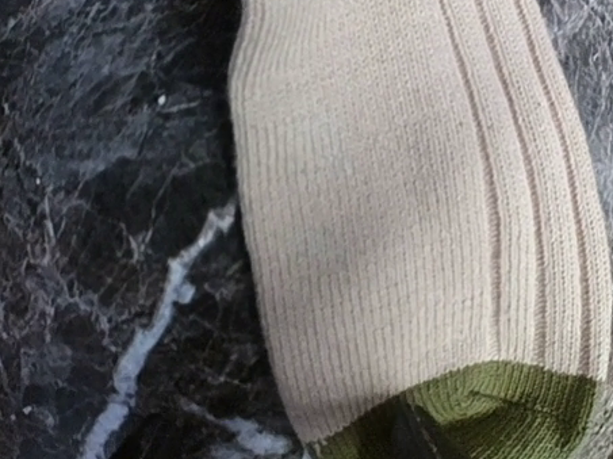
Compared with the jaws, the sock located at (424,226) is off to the right.
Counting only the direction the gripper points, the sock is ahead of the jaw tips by 17 millimeters.
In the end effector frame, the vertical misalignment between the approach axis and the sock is 43 millimeters up.
